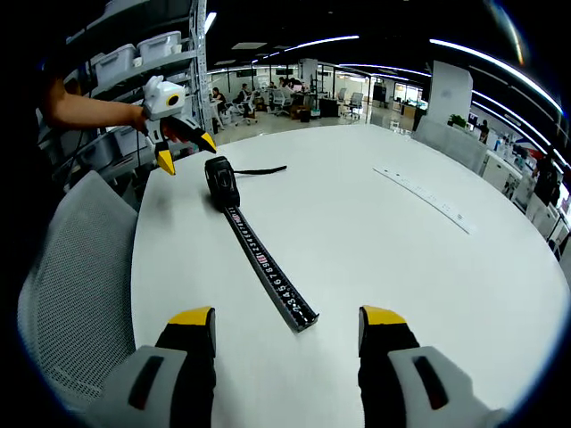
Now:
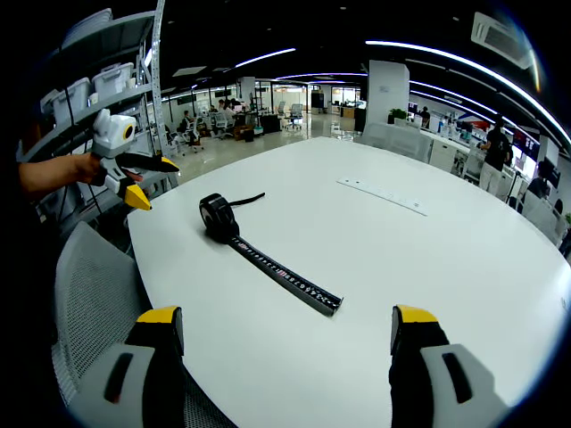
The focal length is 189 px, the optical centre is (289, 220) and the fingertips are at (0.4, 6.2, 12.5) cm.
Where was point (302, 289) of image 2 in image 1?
[276, 286]
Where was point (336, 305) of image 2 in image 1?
[308, 322]
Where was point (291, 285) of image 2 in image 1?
[264, 277]
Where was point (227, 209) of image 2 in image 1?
[228, 175]
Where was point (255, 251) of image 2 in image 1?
[246, 226]
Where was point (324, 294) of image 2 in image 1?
[298, 301]
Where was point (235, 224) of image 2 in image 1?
[236, 192]
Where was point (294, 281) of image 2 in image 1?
[271, 273]
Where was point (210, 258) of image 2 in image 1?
[201, 224]
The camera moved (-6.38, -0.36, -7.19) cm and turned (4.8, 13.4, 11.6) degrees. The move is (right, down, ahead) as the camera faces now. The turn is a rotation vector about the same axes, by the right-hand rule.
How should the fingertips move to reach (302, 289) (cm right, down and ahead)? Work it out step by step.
Same point in image 1: (276, 286)
Lens distortion: small
Without the rotation = (276, 286) rotated by (-4.8, -13.4, -11.6) degrees = (246, 313)
Parallax in x = 246 - 302 = -56 px
Pixels from centre = 246 - 289 = -43 px
Depth = (focal length * move right - pixels from centre * move ahead) / parallax = (189 * (-6.38) - (-43) * (-7.19)) / (-56) = (-1205.82 - 309.17) / (-56) = -1514.99 / (-56) = 27.1 cm
Right of the camera ≈ 2.0 cm
Down from the camera ≈ 10.4 cm
Offset = (right, down, depth) - fingertips = (2.0, 10.4, 27.1) - (0.4, 6.2, 12.5) = (1.6, 4.2, 14.6) cm
If I closed now, would that point be between the fingertips? no
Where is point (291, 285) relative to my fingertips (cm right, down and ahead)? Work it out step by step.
Same point in image 1: (264, 277)
Lens distortion: small
Without the rotation = (264, 277) rotated by (-4.8, -13.4, -11.6) degrees = (231, 307)
Parallax in x = 231 - 291 = -60 px
Pixels from centre = 231 - 289 = -58 px
Depth = (focal length * move right - pixels from centre * move ahead) / parallax = (189 * (-6.38) - (-58) * (-7.19)) / (-60) = (-1205.82 - 417.02) / (-60) = -1622.84 / (-60) = 27.0 cm
Right of the camera ≈ 0.3 cm
Down from the camera ≈ 9.7 cm
Offset = (right, down, depth) - fingertips = (0.3, 9.7, 27.0) - (0.4, 6.2, 12.5) = (-0.1, 3.5, 14.5) cm
If I closed now, would that point be between the fingertips? no
